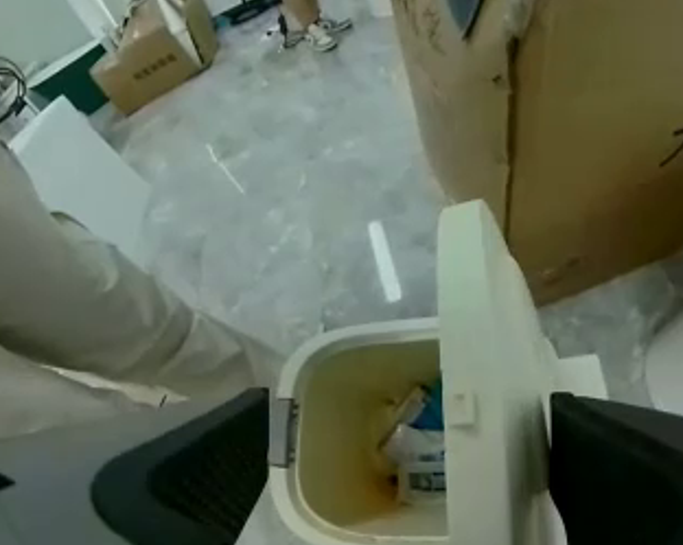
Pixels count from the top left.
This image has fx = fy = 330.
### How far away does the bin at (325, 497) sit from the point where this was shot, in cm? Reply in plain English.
It's about 31.7 centimeters away.

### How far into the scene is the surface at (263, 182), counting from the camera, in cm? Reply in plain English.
About 110.8 centimeters from the camera.

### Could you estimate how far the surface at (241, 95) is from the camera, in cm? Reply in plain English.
The surface at (241, 95) sits about 153.9 centimeters away.

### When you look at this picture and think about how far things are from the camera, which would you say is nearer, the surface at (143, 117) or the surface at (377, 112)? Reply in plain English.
The surface at (377, 112) is closer.

